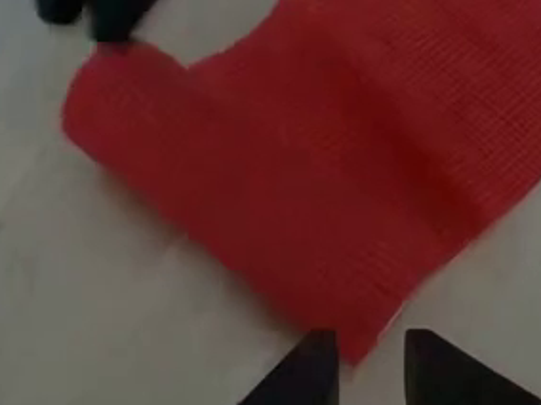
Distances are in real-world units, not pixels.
Quick check: how far is the spot at pixel [383, 2] from the spot at pixel [326, 267]? No need to be exact. Approximately 10cm
What's the depth to the spot at pixel [180, 348]? No need to be exact. Approximately 16cm
Is it the case that the spot at pixel [383, 2] lies farther from the camera than the spot at pixel [345, 118]? Yes
Is the spot at pixel [294, 94] nearer than 30cm to the camera or not? Yes
In this picture, how far from the camera is the spot at pixel [33, 348]? No need to be exact. Approximately 16cm
From the camera, how far is the spot at pixel [326, 267]? No need to be exact. Approximately 14cm
Could you estimate how far the spot at pixel [360, 238] is from the camera? No need to be exact. Approximately 14cm
